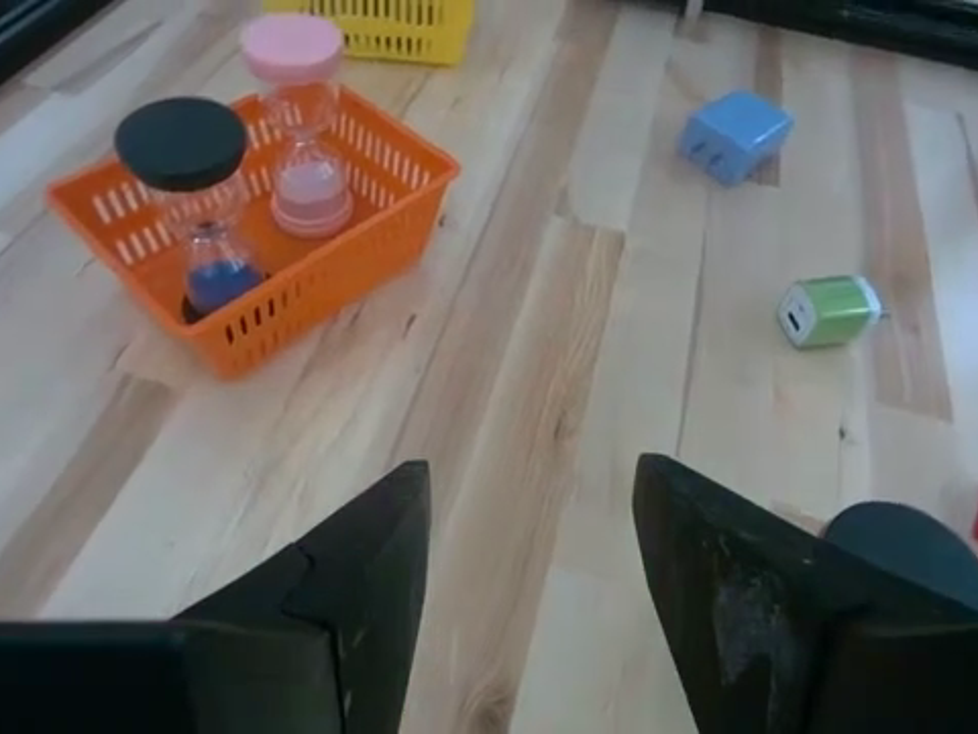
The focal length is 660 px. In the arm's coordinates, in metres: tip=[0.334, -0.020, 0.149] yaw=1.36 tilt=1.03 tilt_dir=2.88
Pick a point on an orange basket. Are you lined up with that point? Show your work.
Orange basket: pixel (263, 225)
Spot straight below the gripper: (473, 706)
Gap right in the image: about -0.116 m
Gap up in the image: about 0.232 m
Image right, in the arm's axes = (cos(yaw), sin(yaw)) = (cos(1.36), sin(1.36)) = (0.209, 0.978)
Image up, in the arm's axes = (-sin(yaw), cos(yaw)) = (-0.978, 0.209)
Move = gap right * image right + gap up * image up = -0.116 * (0.209, 0.978) + 0.232 * (-0.978, 0.209) = (-0.251, -0.065) m
New position = tip + move = (0.334, -0.020) + (-0.251, -0.065) = (0.083, -0.085) m
Distance to move = sqrt((-0.251)^2 + (-0.065)^2) = 0.259 m
Lined up (within 0.02 m)? 0.259 >= 0.02, so no
